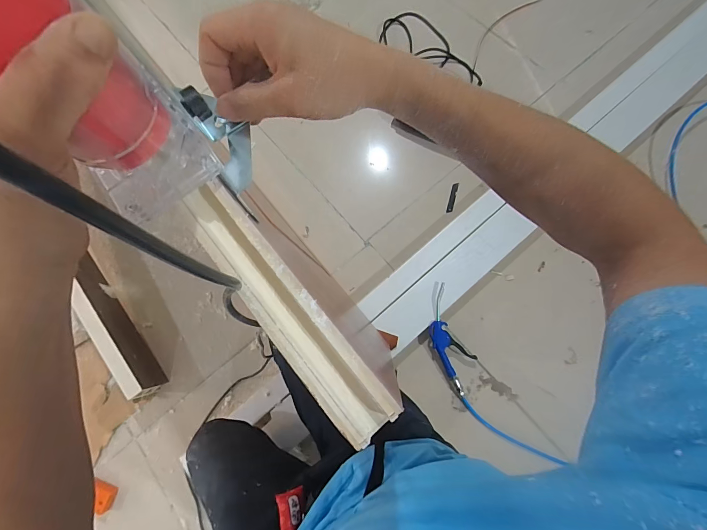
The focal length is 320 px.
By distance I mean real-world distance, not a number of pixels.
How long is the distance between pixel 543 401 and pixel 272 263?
0.817m

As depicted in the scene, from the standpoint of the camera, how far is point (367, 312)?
86.4 centimetres

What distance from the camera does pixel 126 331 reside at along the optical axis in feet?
2.929

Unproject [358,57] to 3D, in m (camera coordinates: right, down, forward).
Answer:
(0.003, -0.137, 0.212)

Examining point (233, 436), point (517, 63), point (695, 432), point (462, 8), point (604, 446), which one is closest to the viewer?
point (695, 432)

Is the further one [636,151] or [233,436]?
[636,151]

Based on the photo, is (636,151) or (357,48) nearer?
(357,48)

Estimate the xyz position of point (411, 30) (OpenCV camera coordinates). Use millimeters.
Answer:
(205, -818, 1119)

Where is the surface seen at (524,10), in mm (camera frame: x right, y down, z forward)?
(619, -920, 1161)

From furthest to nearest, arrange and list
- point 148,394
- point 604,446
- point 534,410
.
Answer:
point 148,394 → point 534,410 → point 604,446

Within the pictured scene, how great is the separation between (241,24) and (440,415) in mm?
866

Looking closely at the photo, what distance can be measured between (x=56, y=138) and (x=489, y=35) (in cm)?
134.2

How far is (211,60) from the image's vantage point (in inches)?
9.26

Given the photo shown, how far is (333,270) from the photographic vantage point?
937 mm

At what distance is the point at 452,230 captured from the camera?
919mm

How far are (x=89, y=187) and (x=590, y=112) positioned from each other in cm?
126.7

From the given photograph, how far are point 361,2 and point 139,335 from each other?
1.409 m

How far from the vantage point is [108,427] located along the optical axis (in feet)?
2.855

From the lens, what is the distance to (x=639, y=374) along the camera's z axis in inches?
7.87

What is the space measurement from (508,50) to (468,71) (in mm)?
184

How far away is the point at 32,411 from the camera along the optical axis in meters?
0.172

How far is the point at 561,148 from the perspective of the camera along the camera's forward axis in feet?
0.748

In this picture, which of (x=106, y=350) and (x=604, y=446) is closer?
(x=604, y=446)
